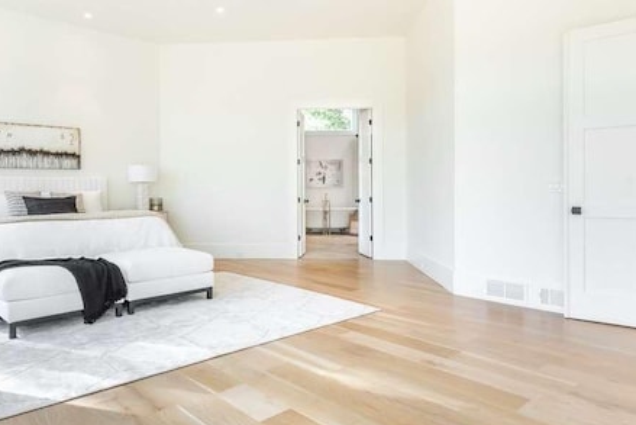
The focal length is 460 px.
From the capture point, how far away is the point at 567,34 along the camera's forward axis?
3.91m

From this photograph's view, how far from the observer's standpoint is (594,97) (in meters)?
3.81

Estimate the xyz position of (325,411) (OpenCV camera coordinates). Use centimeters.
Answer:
(2, 94, 223)

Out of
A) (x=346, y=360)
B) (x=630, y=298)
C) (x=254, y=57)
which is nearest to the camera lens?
(x=346, y=360)

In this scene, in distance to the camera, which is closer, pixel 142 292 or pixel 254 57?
pixel 142 292

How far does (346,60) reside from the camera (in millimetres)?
6970

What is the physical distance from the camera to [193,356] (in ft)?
9.40

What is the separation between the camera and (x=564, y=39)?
3.95 meters

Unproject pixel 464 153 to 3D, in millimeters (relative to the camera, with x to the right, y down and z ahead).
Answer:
(1435, -601, 4720)

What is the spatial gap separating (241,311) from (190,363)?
3.96 ft

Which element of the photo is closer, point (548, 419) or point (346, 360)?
point (548, 419)

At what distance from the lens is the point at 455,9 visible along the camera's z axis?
4.69 metres

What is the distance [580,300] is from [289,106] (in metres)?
4.65

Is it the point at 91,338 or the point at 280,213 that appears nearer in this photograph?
the point at 91,338

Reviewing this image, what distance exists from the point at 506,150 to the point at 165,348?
3453mm

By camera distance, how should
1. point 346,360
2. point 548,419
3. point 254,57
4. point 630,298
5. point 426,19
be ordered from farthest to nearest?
1. point 254,57
2. point 426,19
3. point 630,298
4. point 346,360
5. point 548,419

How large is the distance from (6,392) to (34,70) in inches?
193

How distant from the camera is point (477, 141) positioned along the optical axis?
4.62 m

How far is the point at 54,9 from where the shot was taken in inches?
212

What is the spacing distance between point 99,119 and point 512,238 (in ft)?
18.2

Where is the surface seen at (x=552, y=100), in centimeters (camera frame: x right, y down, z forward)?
(201, -98, 416)

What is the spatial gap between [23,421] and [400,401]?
1773mm

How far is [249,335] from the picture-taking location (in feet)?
10.8
